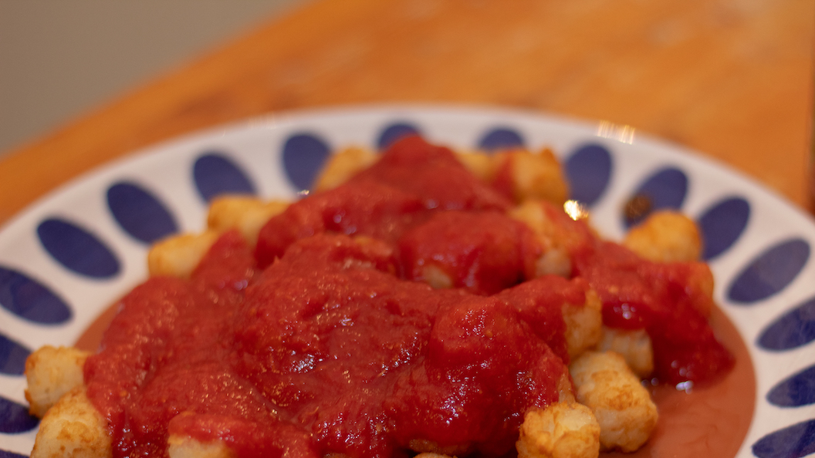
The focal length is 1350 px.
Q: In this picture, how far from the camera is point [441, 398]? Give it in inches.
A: ~13 inches
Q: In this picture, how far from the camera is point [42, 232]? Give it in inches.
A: ~16 inches
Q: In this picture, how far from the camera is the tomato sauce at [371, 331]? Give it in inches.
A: ~13 inches
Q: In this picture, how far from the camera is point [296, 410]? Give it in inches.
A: ~13 inches
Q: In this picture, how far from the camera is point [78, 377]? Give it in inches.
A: ~14 inches
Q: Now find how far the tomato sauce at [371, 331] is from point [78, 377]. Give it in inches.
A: ~3 inches
